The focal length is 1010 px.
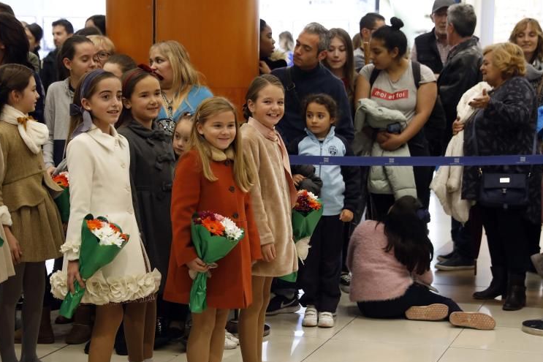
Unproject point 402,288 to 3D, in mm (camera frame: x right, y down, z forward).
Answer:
(840, 690, 6493)

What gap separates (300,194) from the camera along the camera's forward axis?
5.23m

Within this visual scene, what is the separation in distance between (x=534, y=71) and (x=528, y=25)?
1.38ft

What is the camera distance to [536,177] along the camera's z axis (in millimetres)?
6885

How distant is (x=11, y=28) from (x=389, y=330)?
2.96 m

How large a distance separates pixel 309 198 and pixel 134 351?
1.20m

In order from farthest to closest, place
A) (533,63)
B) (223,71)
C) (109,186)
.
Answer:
(533,63) > (223,71) > (109,186)

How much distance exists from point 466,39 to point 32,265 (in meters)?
4.27

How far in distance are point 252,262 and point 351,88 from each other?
288 centimetres

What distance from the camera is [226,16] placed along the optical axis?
21.1 ft

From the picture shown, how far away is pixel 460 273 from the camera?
27.3 ft

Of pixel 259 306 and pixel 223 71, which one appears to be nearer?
pixel 259 306

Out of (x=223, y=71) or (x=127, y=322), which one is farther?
(x=223, y=71)

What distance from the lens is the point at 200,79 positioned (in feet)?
20.0

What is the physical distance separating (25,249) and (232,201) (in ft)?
3.75

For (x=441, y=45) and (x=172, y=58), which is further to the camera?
(x=441, y=45)

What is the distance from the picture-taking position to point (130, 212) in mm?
4482

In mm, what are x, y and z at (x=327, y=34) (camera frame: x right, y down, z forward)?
(398, -1036, 7148)

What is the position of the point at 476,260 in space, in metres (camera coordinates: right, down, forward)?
(1.64, 0.64, 8.14)

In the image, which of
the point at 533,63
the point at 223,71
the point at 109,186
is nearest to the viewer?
the point at 109,186

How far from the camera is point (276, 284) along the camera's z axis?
690 cm

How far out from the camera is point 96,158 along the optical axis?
4384 millimetres

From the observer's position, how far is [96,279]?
4309 millimetres
